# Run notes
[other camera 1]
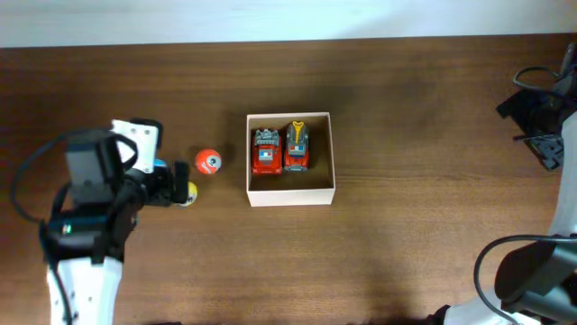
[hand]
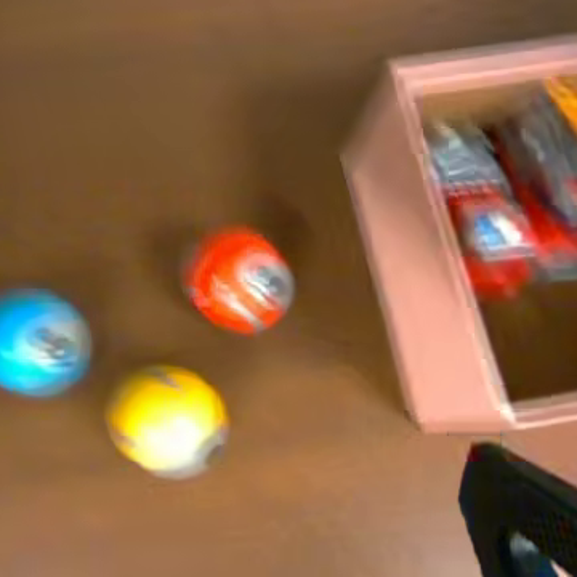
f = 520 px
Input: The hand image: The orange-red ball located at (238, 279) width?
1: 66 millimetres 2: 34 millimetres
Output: 1
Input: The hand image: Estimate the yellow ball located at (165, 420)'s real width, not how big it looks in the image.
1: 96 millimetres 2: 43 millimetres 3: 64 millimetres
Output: 3
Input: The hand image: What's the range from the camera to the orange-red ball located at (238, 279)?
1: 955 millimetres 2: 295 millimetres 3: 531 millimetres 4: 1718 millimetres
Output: 2
